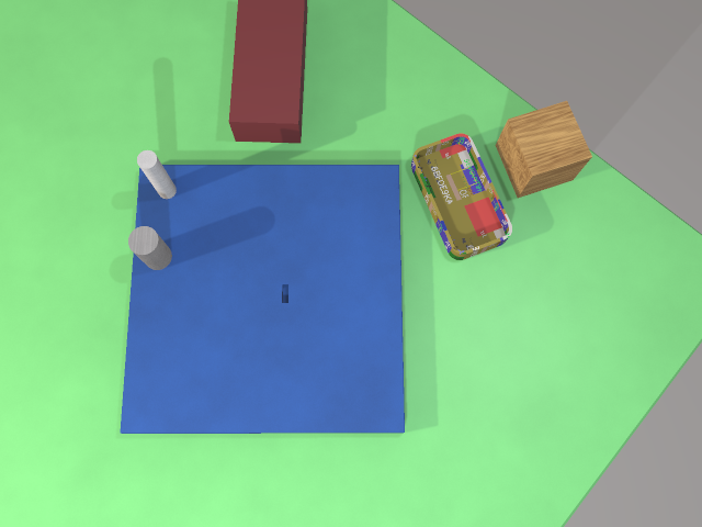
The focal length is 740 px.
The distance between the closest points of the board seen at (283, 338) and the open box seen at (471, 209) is 1.0 cm.
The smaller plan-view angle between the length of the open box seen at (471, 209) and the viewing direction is 24 degrees.
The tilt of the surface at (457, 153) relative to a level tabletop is 0 degrees.
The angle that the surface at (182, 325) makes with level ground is 0 degrees.
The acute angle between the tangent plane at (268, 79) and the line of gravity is 90 degrees.
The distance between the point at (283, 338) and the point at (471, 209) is 16.2 cm.
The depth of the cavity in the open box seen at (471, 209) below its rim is 1.3 cm.
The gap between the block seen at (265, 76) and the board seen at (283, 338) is 2.2 cm.
